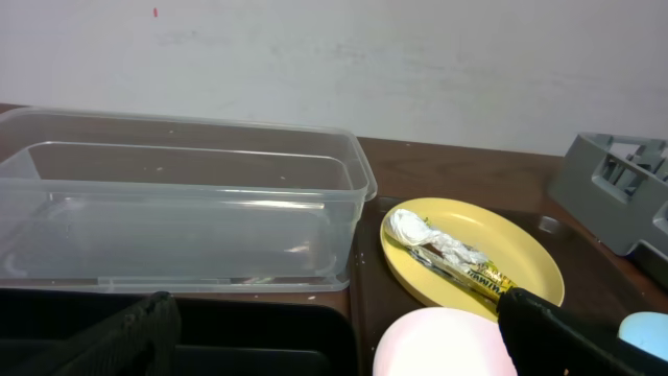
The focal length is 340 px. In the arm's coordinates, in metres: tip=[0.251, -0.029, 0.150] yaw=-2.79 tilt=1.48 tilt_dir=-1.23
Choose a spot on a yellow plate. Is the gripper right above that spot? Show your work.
Yellow plate: at (478, 228)
Going straight down, the gripper lands: below the image
Offset right in the image: about 0.197 m
Offset up in the image: about 0.263 m
Image right, in the arm's axes = (cos(yaw), sin(yaw)) = (cos(-2.79), sin(-2.79)) = (-0.939, -0.344)
Image up, in the arm's axes = (-sin(yaw), cos(yaw)) = (0.344, -0.939)
Move = offset right * image right + offset up * image up = 0.197 * (-0.939, -0.344) + 0.263 * (0.344, -0.939) = (-0.095, -0.315) m
Target = tip + move = (0.251, -0.029) + (-0.095, -0.315) = (0.156, -0.344) m
Length of the move = sqrt((-0.095)^2 + (-0.315)^2) = 0.329 m
Lined up (within 0.02 m)? 0.329 >= 0.02, so no
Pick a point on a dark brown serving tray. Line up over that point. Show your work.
Dark brown serving tray: at (603, 298)
Going straight down, the gripper lands: below the image
Offset right in the image: about 0.306 m
Offset up in the image: about 0.178 m
Image right, in the arm's axes = (cos(yaw), sin(yaw)) = (cos(-2.79), sin(-2.79)) = (-0.939, -0.344)
Image up, in the arm's axes = (-sin(yaw), cos(yaw)) = (0.344, -0.939)
Move = offset right * image right + offset up * image up = 0.306 * (-0.939, -0.344) + 0.178 * (0.344, -0.939) = (-0.226, -0.272) m
Target = tip + move = (0.251, -0.029) + (-0.226, -0.272) = (0.025, -0.301) m
Length of the move = sqrt((-0.226)^2 + (-0.272)^2) = 0.354 m
Lined up before the move (within 0.02 m)? 0.354 >= 0.02, so no
